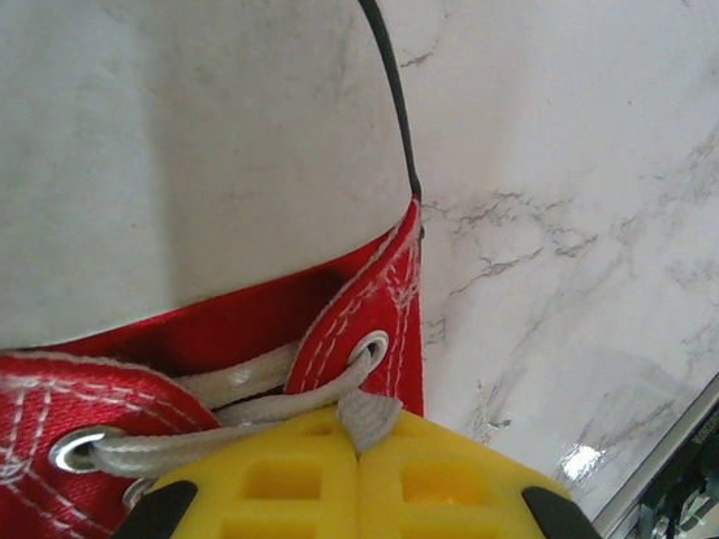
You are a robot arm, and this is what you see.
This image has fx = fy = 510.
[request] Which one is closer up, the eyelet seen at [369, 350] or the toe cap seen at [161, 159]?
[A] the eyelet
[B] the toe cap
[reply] [B]
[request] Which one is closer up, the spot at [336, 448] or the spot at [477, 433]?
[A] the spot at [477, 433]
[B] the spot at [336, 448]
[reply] [B]
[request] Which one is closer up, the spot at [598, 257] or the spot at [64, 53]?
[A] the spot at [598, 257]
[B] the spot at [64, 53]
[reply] [B]
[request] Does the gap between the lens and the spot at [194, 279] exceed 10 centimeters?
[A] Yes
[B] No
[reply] [B]
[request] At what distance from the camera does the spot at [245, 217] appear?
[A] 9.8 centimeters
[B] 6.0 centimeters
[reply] [B]
